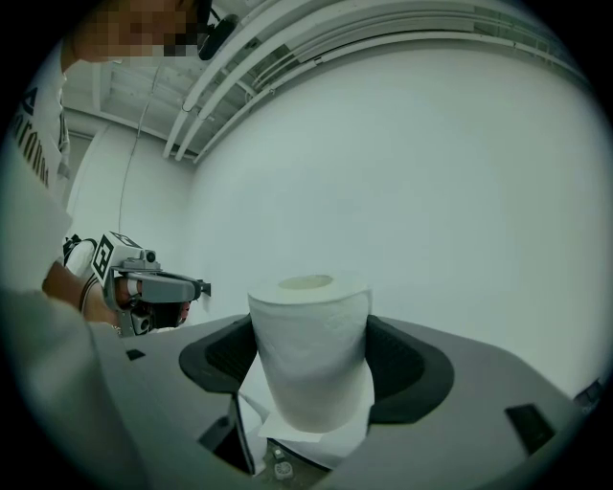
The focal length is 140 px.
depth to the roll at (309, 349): 78 mm.
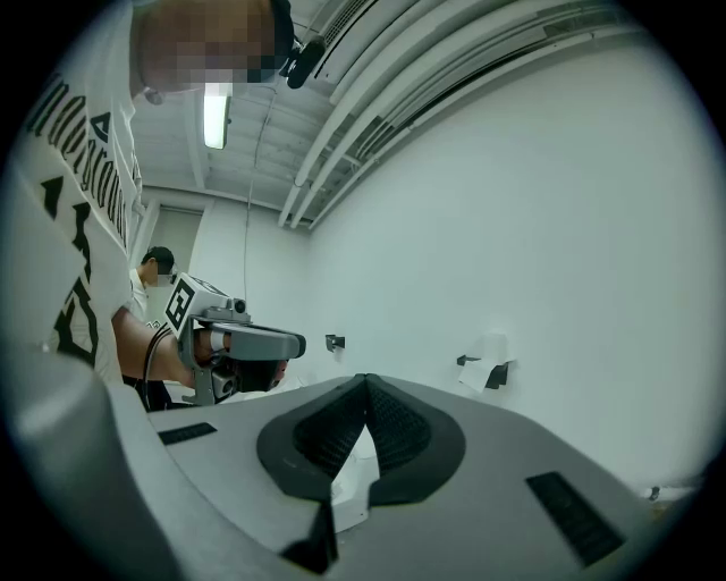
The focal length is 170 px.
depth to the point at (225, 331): 134 mm.
